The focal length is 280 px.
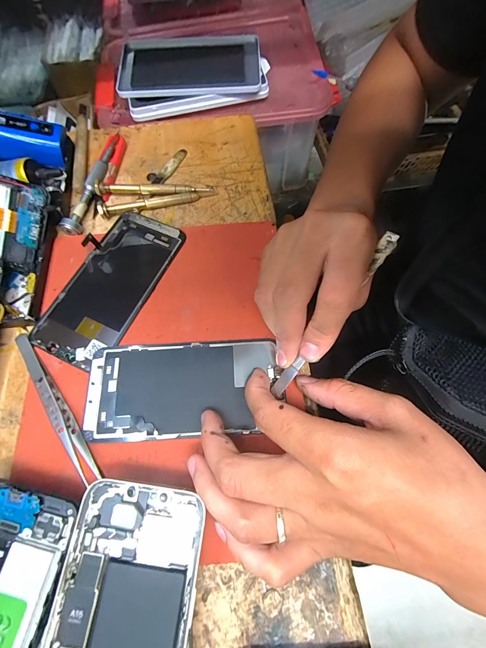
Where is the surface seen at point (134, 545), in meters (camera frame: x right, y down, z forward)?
(-0.059, 0.121, 0.155)

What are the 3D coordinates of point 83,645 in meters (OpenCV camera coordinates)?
(-0.079, 0.159, 0.140)

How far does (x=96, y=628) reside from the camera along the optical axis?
0.468 ft

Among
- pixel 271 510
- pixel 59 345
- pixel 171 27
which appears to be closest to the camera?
pixel 271 510

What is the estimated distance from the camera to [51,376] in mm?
210

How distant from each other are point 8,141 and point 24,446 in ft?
0.850

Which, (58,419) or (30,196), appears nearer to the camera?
(58,419)

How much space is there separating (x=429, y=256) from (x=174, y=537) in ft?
1.013

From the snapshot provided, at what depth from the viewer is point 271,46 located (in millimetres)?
408

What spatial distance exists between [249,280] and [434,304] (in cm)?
19.9

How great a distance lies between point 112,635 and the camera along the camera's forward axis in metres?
0.142

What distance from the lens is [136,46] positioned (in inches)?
14.85

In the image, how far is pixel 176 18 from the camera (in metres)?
0.415

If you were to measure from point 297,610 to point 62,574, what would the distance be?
0.132 metres

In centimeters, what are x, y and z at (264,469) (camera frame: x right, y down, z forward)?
(1.1, 7.6, 14.8)

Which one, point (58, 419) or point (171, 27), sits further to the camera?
point (171, 27)

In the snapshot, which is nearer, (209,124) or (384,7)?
(209,124)

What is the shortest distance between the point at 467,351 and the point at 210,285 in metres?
0.220

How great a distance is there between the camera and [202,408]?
0.659 ft

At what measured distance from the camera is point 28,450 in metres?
0.192

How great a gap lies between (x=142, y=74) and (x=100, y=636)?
520 mm

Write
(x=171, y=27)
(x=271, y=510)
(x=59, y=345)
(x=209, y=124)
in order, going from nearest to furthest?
(x=271, y=510) < (x=59, y=345) < (x=209, y=124) < (x=171, y=27)

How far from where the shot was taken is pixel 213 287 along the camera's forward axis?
23.9 cm
